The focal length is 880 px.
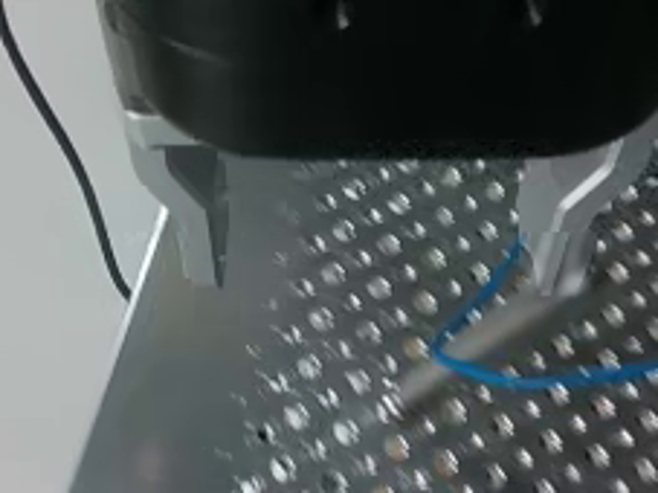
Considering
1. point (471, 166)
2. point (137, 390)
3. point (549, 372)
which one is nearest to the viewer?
point (137, 390)

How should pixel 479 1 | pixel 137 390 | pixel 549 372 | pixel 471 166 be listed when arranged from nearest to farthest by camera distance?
pixel 479 1 < pixel 137 390 < pixel 549 372 < pixel 471 166

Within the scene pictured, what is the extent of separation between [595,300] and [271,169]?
14.7cm

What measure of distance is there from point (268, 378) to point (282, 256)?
0.164 feet

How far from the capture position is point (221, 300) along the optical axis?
341 millimetres

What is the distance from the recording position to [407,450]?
0.335 meters

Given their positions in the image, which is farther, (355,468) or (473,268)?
(473,268)

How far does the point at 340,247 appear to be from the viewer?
1.179ft

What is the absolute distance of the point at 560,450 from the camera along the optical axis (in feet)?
1.139

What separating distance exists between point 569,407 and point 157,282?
6.70 inches

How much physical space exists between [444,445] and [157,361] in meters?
0.114

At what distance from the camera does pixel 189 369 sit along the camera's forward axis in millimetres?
329

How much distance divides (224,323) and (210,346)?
11mm

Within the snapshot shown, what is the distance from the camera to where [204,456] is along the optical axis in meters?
0.319

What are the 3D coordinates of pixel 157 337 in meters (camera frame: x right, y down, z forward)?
(-0.064, 0.034, 0.331)

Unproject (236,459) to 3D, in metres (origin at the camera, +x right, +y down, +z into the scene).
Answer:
(-0.034, 0.078, 0.321)

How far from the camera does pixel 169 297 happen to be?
337mm

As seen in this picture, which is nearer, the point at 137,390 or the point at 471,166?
the point at 137,390

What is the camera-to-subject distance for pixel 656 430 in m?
0.359

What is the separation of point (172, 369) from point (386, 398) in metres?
0.083

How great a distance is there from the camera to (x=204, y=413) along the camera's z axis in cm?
32.5

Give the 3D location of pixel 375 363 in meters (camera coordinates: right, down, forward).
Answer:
(0.018, 0.046, 0.345)

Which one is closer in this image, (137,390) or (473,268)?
(137,390)
